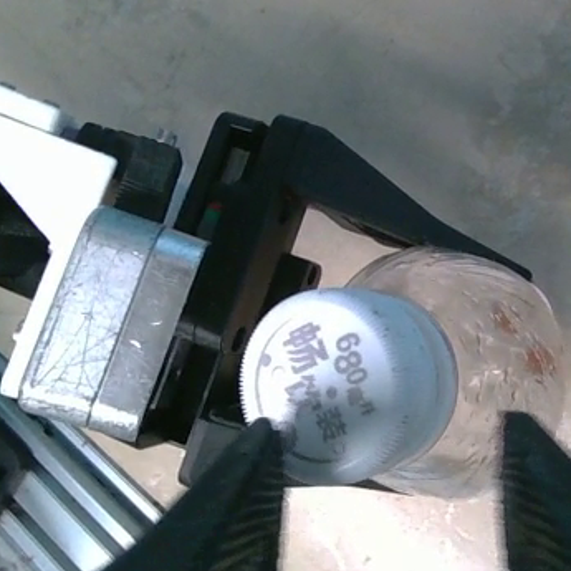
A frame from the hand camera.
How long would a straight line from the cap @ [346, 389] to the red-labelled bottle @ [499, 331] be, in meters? 0.092 m
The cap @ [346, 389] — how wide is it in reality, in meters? 0.035 m
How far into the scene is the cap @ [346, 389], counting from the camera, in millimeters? 98 mm
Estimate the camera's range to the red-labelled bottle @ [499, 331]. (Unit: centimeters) 18.2 cm
